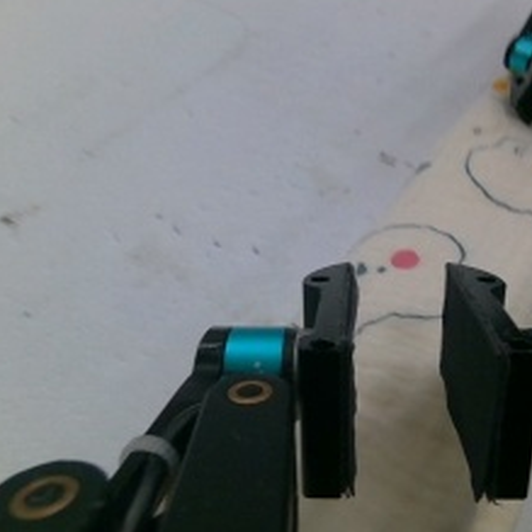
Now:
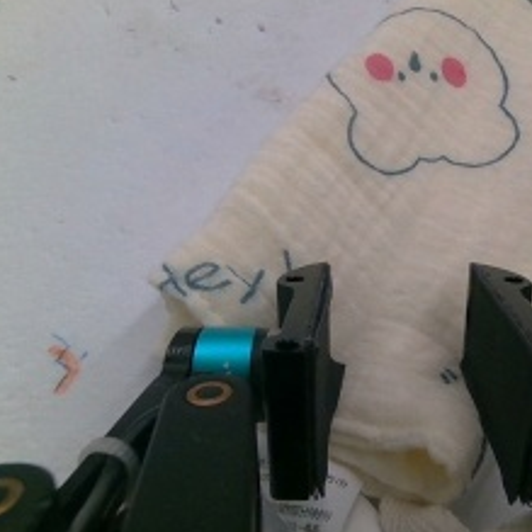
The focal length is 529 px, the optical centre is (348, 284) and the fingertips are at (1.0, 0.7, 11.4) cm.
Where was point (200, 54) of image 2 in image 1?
[199, 282]
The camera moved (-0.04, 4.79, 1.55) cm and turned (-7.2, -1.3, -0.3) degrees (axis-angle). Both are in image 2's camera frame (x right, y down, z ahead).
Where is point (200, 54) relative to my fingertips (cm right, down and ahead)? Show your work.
Match in image 1: (199, 282)
Lens distortion: small
With the camera's turn undone = (199, 282) rotated by (7.2, 1.3, 0.3) degrees = (211, 215)
Shift in y = 215 - 54 = 161 px
Pixels from centre = 215 - 284 = -69 px
Depth = (focal length · move down - pixels from centre · move ahead) / shift = (529 · 4.79 - (-69) · 1.55) / 161 = (2533.91 - (-106.95)) / 161 = 2640.86 / 161 = 16.4 cm
Right of the camera = (x - centre x) · depth / focal length = (200 - 348) · 16.4 / 529 = -4.6 cm
Down from the camera = (y - centre y) · depth / focal length = (54 - 284) · 16.4 / 529 = -7.1 cm
From the fingertips = (right, down, depth) - fingertips = (-4.6, -7.1, 16.4) - (1.0, 0.7, 11.4) = (-5.6, -7.8, 5.0) cm
Between the fingers? no
